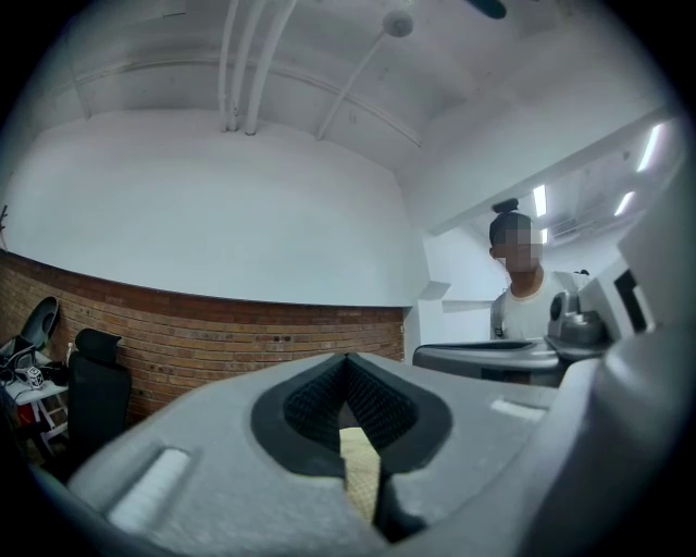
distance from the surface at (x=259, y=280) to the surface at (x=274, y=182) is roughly 0.748 m
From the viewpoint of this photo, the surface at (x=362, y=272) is 1.269 m away.
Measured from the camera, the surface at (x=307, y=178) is 1.222 m away.
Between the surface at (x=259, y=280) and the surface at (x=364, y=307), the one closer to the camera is the surface at (x=259, y=280).
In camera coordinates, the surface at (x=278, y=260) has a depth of 0.962 m.
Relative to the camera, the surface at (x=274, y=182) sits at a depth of 1.067 m.
